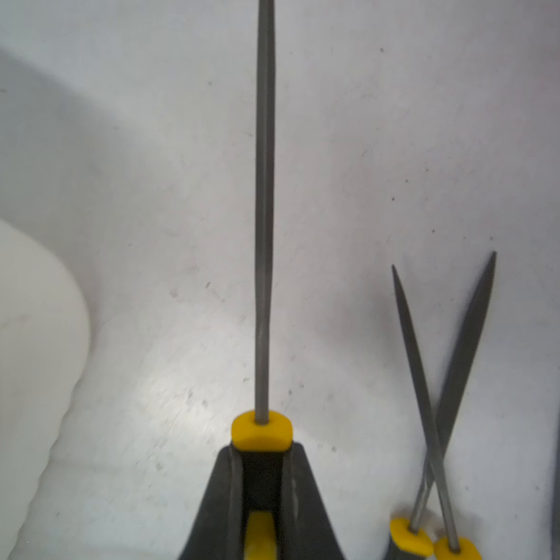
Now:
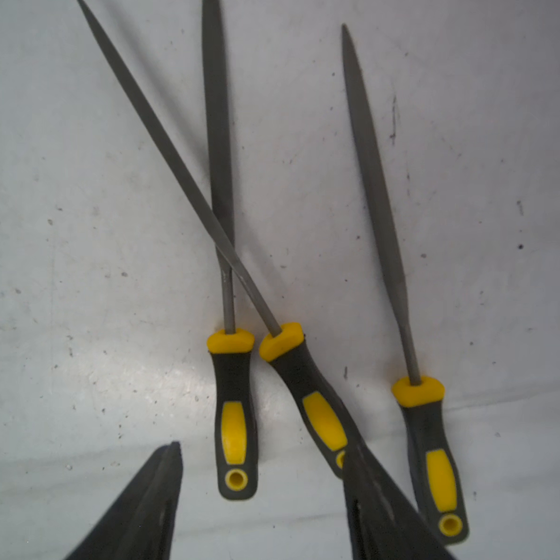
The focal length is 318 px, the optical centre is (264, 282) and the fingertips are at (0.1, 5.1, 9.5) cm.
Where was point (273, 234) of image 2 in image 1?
[468, 463]
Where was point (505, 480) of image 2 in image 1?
out of view
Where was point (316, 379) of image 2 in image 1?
out of view
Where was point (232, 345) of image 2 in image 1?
[414, 545]
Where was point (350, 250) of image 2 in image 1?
[527, 496]
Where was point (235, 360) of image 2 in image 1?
[411, 558]
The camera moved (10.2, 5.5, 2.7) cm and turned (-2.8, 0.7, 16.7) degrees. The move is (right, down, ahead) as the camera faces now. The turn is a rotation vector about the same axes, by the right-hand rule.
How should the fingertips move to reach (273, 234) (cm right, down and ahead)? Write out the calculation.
Match in image 1: (468, 463)
Lens distortion: small
Without the rotation = (468, 463) rotated by (2.8, -0.7, -16.7) degrees = (498, 379)
Parallax in x = 498 - 273 = 225 px
Pixels from centre = 498 - 264 = 234 px
Depth = (focal length · move right - pixels from centre · move ahead) / parallax = (318 · 10.2 - 234 · 2.7) / 225 = (3243.6 - 631.8) / 225 = 2611.8 / 225 = 11.6 cm
Right of the camera ≈ 0.3 cm
Down from the camera ≈ -1.6 cm
From the fingertips = (right, down, depth) - fingertips = (0.3, -1.6, 11.6) - (0.1, 5.1, 9.5) = (0.2, -6.7, 2.1) cm
Between the fingers? no
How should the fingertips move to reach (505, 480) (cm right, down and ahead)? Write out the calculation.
Match in image 1: out of view, so can't triangulate
Depth by eye ≈ 13.3 cm
Right of the camera ≈ 10.1 cm
Down from the camera ≈ 7.7 cm
From the fingertips = (right, down, depth) - fingertips = (10.1, 7.7, 13.3) - (0.1, 5.1, 9.5) = (10.0, 2.6, 3.8) cm
Between the fingers? no
